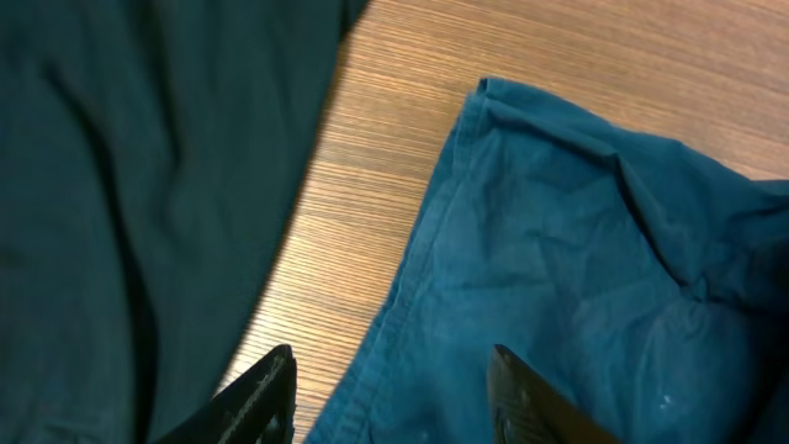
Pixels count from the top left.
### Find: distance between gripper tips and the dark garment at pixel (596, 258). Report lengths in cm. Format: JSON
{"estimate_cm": 21.3}

